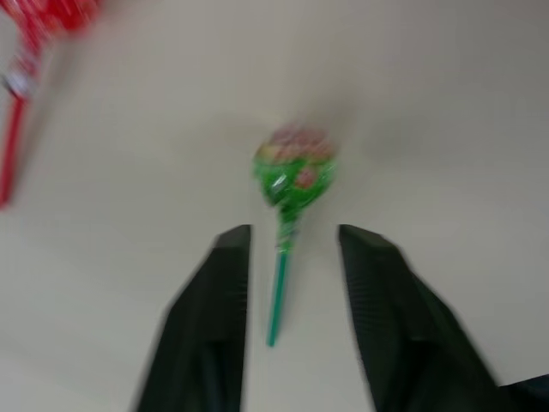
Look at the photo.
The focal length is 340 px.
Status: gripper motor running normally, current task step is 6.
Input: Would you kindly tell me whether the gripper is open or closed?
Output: The gripper is open, with a gap between its fingers.
Input: I want to know how far pixel column 19, row 57 is from the camera. Measure in centimeters. Just the number.
Output: 11.2
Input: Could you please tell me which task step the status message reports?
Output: The status message reports that the current task step is 6.
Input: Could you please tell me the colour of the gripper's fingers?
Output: They are black.
Input: Quick sanity check: the green lollipop at column 293, row 172 more than 5 cm out from the camera? Yes or no?
Output: Yes
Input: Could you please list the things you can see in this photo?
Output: I can see two wrapped lollipops on a pale surface, along with the dark fingers of a gripper.
